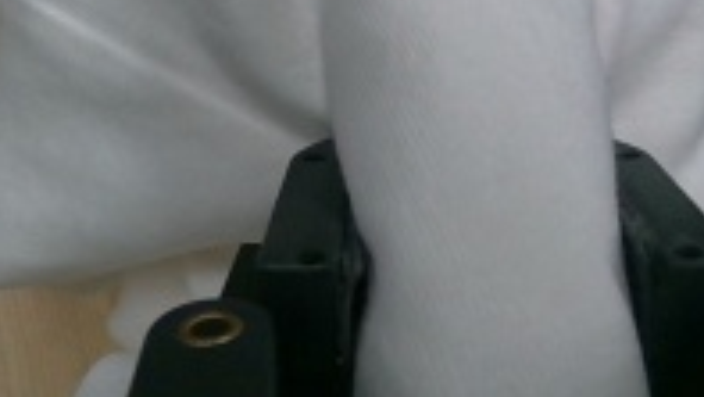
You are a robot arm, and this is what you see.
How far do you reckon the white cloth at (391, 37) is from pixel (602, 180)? 1.0 inches
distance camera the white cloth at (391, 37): Close to 3.2 inches.
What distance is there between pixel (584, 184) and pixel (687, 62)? Best guess: 2.0 inches.
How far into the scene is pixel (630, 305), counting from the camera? The depth is 3.0 inches.
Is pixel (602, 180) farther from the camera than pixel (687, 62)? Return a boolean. False
